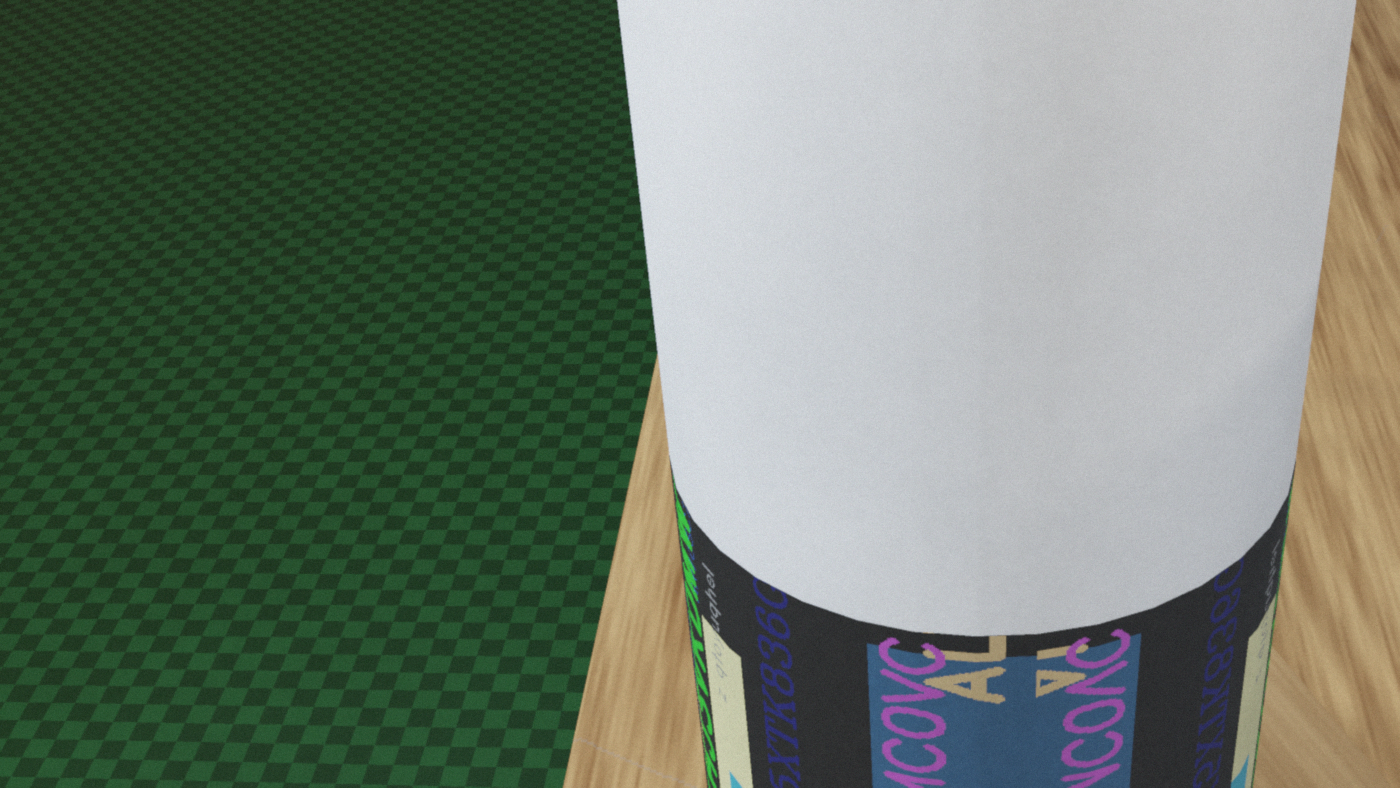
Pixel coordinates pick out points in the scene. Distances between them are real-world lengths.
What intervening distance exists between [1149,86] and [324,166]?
2.267 meters

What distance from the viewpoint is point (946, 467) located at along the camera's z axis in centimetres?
21.2

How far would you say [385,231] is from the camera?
2215mm

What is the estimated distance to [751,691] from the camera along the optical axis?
25.3 centimetres

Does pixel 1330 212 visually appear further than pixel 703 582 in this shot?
Yes

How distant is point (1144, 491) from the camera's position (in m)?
0.216

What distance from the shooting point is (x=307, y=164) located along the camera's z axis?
2380 mm

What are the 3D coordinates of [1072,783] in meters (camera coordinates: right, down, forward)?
(0.049, 0.052, 0.241)

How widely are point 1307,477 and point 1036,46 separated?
34.0 cm

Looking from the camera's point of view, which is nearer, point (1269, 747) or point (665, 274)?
point (665, 274)

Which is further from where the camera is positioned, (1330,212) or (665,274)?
(1330,212)

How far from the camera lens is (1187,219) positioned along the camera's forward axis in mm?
196

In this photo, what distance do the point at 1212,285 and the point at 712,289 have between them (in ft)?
0.188

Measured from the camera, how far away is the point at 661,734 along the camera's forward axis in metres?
0.431

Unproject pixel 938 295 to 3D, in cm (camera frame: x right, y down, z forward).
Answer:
(2.6, -1.1, 19.8)

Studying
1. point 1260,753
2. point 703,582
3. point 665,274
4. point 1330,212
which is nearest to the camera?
point 665,274

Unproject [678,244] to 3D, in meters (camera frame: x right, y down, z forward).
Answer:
(-0.003, -0.018, 0.220)

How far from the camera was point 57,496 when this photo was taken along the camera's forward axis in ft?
5.980

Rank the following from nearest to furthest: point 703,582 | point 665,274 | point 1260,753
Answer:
1. point 665,274
2. point 703,582
3. point 1260,753

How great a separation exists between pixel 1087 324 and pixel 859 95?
37mm

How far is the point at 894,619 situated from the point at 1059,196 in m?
0.063

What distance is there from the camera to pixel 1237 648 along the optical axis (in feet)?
0.802

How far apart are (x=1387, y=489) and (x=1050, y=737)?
0.928 feet
